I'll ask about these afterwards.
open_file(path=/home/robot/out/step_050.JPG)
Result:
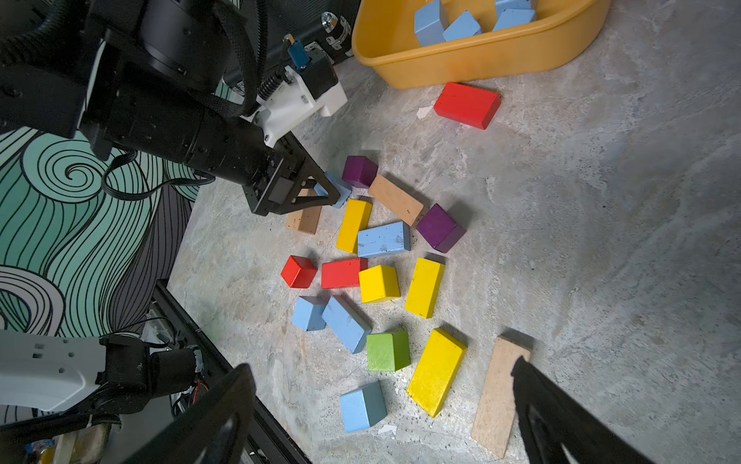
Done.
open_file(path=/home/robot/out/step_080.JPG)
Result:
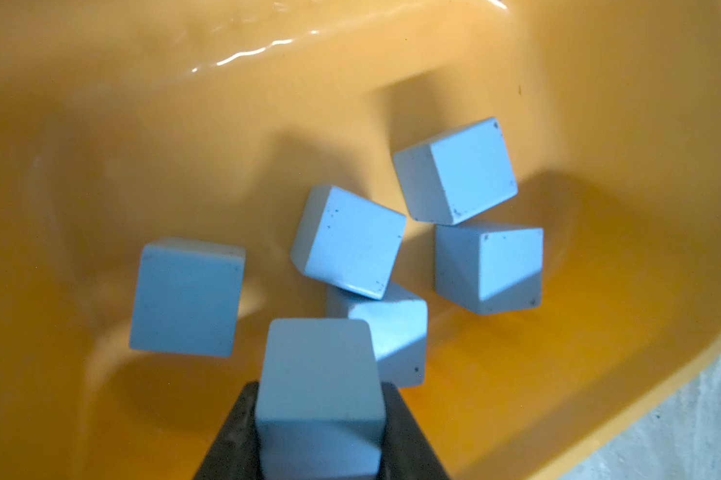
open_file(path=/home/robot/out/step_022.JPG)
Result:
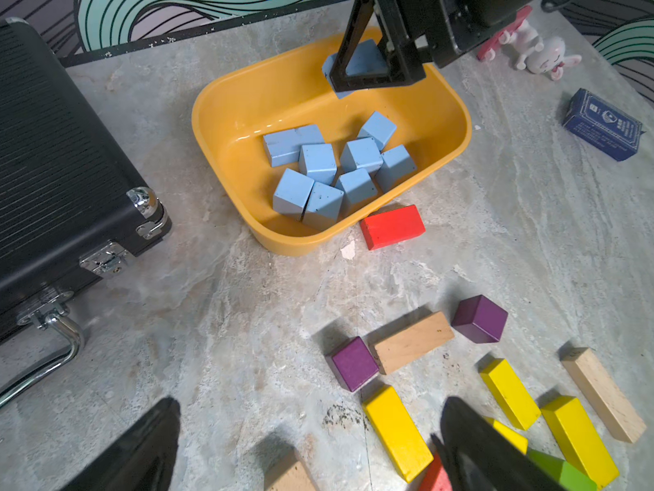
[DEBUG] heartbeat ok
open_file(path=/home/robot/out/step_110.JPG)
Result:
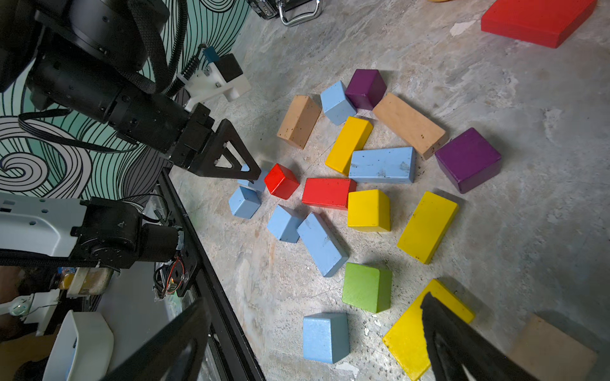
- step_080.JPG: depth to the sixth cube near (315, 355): 8 centimeters
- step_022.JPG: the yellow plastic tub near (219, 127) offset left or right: Left by 9 centimeters
